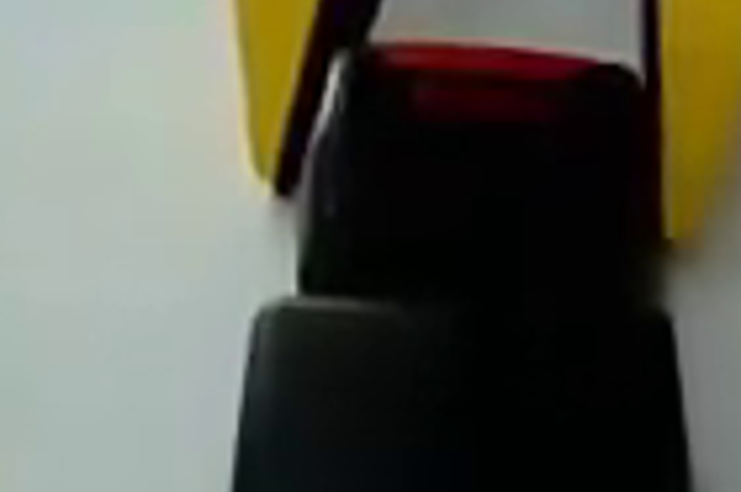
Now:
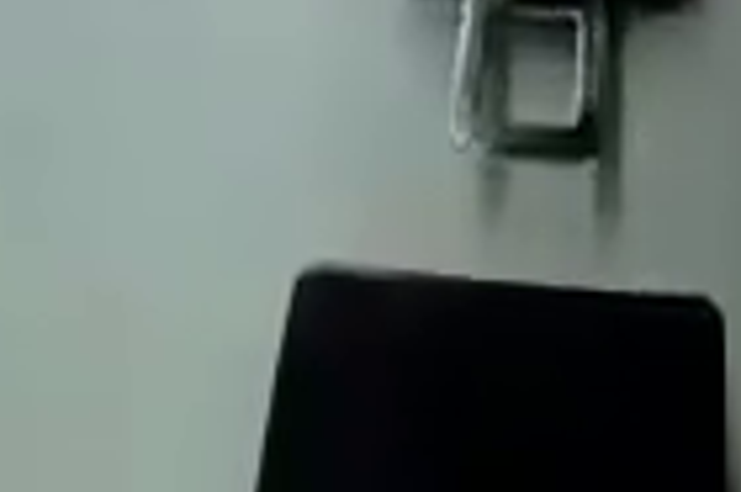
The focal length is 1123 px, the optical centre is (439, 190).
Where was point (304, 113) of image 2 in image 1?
out of view
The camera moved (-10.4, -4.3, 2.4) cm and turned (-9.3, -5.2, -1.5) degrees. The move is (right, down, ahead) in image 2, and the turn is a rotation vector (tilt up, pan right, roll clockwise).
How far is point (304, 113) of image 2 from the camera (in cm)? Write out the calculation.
Match in image 1: out of view, so can't triangulate
Depth by eye ≈ 17.9 cm
